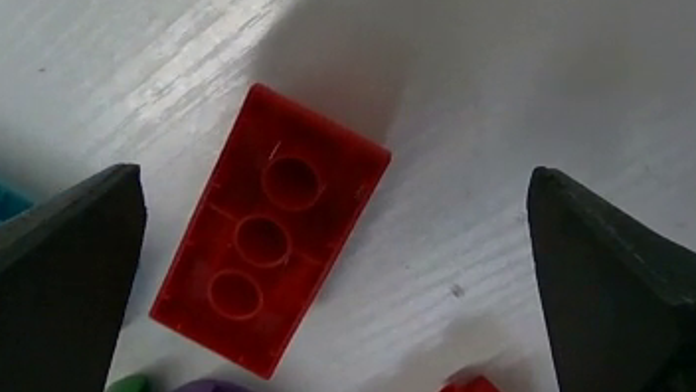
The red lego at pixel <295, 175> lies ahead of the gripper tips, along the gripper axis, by 0.009 m.
